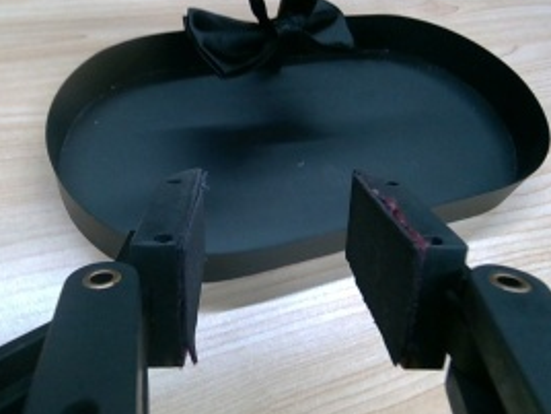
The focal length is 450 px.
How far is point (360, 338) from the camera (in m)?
0.206
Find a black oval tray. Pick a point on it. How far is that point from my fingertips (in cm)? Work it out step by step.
Where the fingertips would meet: at (272, 211), depth ≈ 11.4 cm
Black oval tray: at (412, 110), depth ≈ 30.4 cm
Forward = object depth - fingertip depth = 30.4 - 11.4 = 19.0 cm
Right of the fingertips ≈ 11.2 cm
Down from the fingertips ≈ -5.6 cm
Total distance = √(forward² + right² + down²) = √(19.0² + 11.2² + (-5.6)²) = 22.8 cm
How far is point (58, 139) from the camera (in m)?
0.240
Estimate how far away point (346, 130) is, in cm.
28.3
